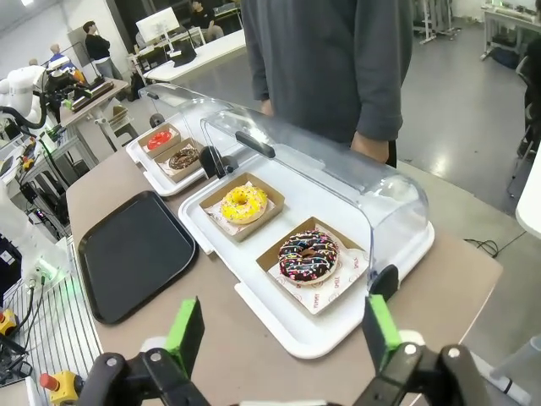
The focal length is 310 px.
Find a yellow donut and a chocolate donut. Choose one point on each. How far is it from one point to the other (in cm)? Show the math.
Yellow donut: pixel (245, 203), depth ≈ 61.0 cm
Chocolate donut: pixel (307, 257), depth ≈ 45.5 cm
Difference in the image plane ≈ 13.5 cm
Depth difference = 61.0 − 45.5 = 15.5 cm
Distance = √(difference in the image plane² + depth difference²) = √(13.5² + 15.5²) = 20.6 cm
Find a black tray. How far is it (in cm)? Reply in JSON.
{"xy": [139, 249], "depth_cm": 63.3}
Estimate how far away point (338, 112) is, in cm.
62.1
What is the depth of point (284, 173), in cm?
67.7
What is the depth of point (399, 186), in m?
0.340
